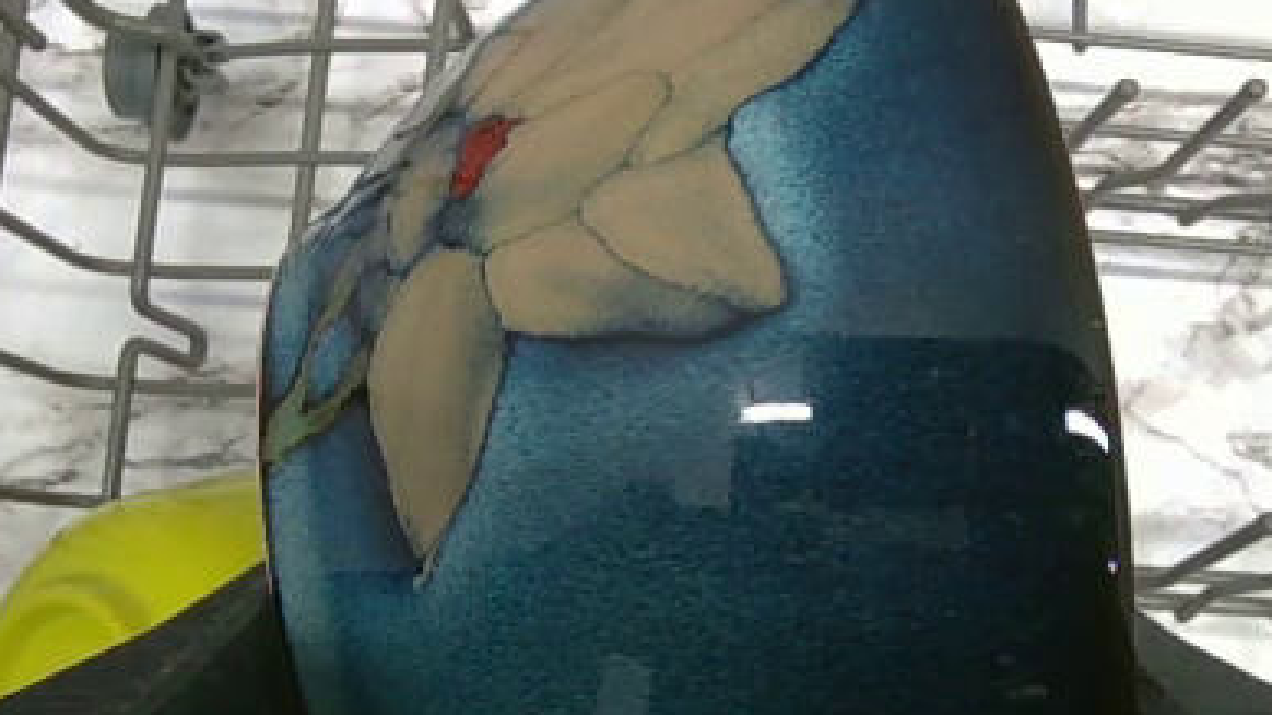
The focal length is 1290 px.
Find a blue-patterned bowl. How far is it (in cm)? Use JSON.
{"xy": [696, 434], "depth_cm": 9.6}
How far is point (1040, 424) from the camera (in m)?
0.095
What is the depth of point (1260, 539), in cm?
36.3
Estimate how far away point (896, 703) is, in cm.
9.4
